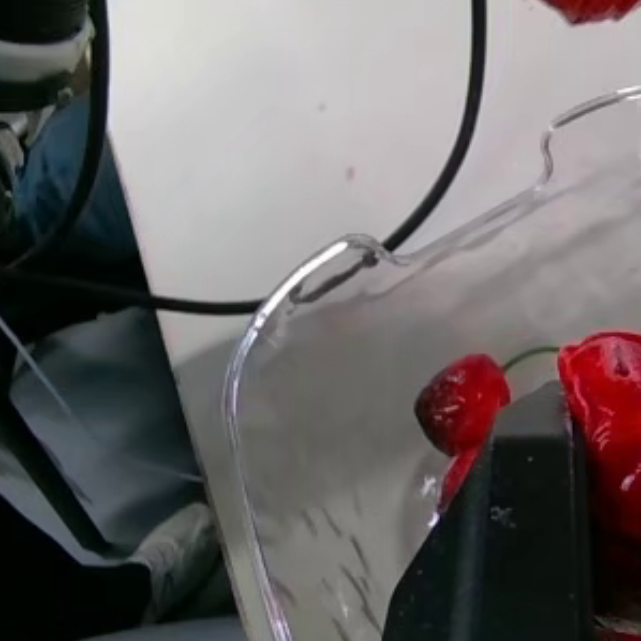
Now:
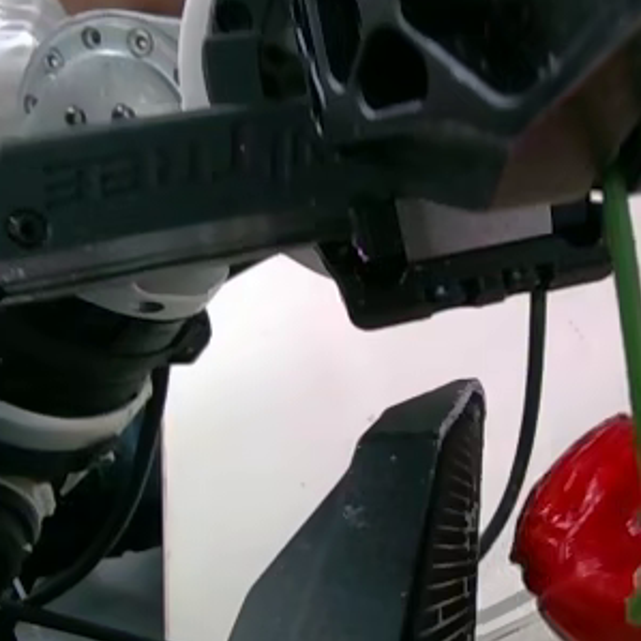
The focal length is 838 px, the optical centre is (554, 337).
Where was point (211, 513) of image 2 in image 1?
[176, 210]
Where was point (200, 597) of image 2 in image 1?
[182, 280]
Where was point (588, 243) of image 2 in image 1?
out of view
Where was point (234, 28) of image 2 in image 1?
out of view
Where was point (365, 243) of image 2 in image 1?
moved
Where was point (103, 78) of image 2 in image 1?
out of view
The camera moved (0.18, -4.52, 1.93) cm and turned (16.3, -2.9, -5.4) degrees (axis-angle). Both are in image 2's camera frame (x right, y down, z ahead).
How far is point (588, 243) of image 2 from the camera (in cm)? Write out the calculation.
Same point in image 1: out of view, so can't triangulate
Depth ≈ 12.0 cm
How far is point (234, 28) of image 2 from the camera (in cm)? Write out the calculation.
Same point in image 1: out of view, so can't triangulate
Depth ≈ 12.2 cm
